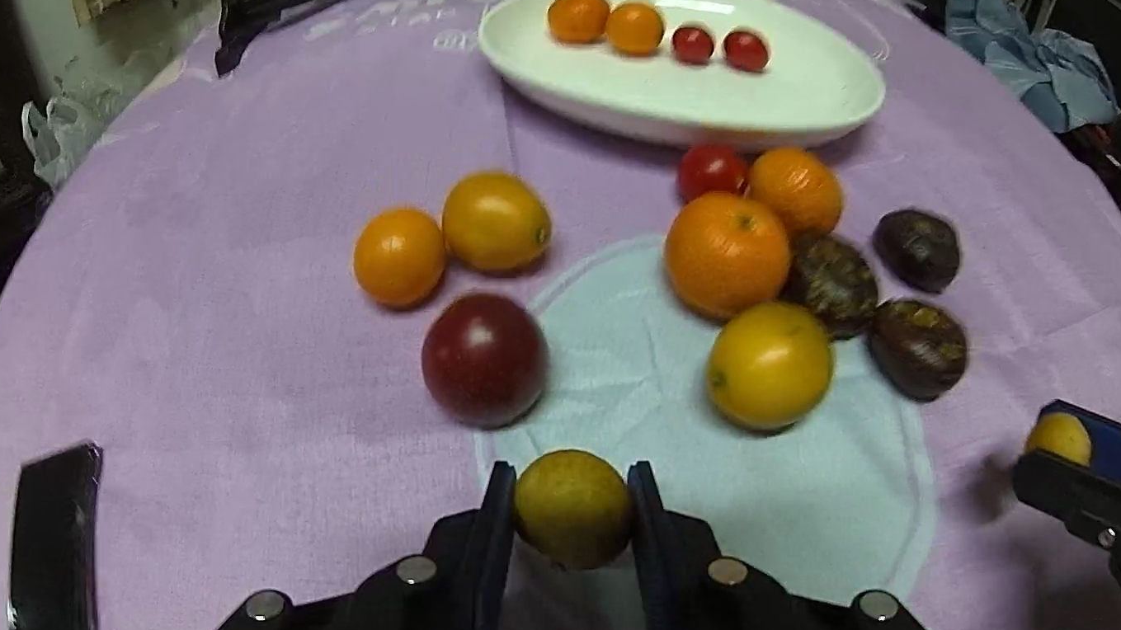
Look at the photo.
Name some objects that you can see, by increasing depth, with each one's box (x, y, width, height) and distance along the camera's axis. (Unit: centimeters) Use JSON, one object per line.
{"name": "orange fruit", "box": [705, 302, 129, 129], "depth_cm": 13.3}
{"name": "dark brown fruit", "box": [868, 299, 100, 103], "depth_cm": 14.9}
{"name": "orange fruit", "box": [664, 192, 127, 128], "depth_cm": 15.7}
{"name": "dark brown fruit", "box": [784, 233, 94, 107], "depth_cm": 16.6}
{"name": "orange fruit", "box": [353, 207, 93, 102], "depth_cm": 16.7}
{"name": "orange fruit", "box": [442, 172, 110, 101], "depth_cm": 17.3}
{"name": "dark brown fruit", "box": [874, 209, 87, 85], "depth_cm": 17.4}
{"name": "orange fruit", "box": [747, 148, 97, 87], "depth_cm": 17.8}
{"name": "red cherry tomato", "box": [677, 145, 70, 58], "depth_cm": 19.3}
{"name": "red cherry tomato", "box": [723, 30, 47, 43], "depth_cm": 26.8}
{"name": "orange fruit", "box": [605, 1, 60, 56], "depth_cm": 26.8}
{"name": "red cherry tomato", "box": [671, 25, 44, 40], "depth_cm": 26.9}

